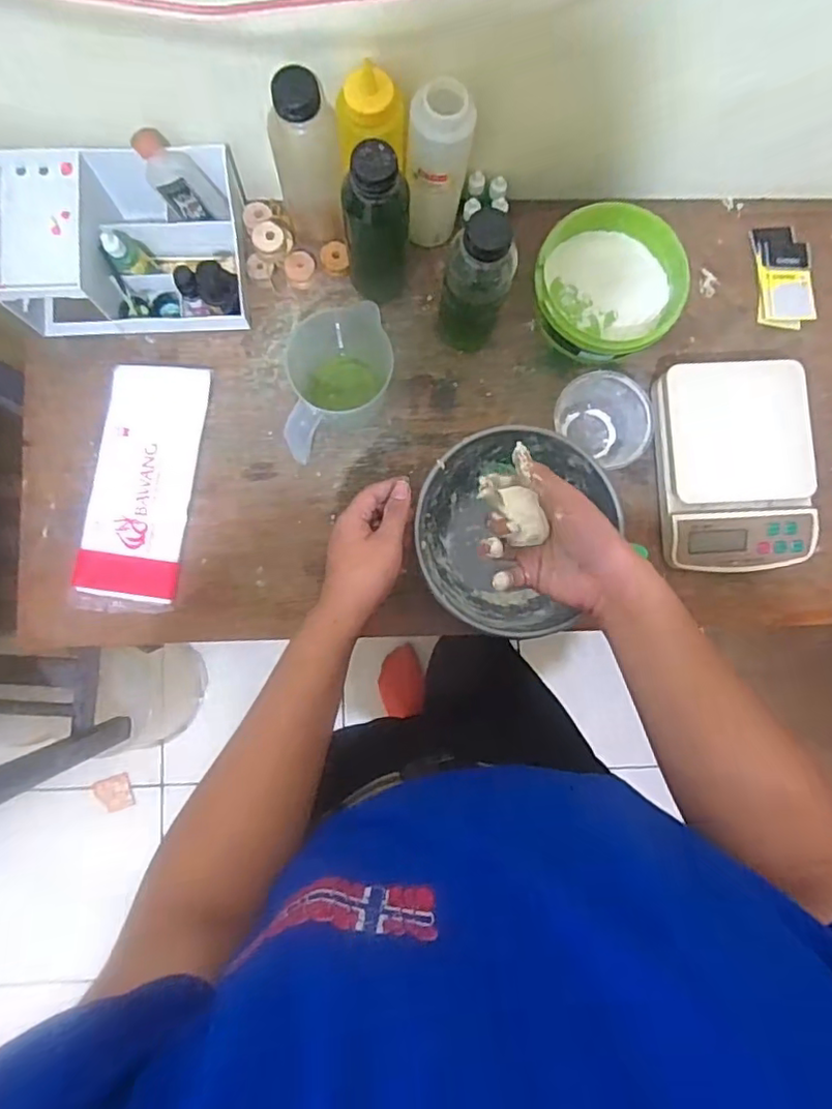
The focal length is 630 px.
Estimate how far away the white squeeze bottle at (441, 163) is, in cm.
62.0
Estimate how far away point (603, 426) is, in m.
0.655
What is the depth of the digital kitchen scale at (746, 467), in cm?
67.6
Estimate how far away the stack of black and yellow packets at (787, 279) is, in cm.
71.7
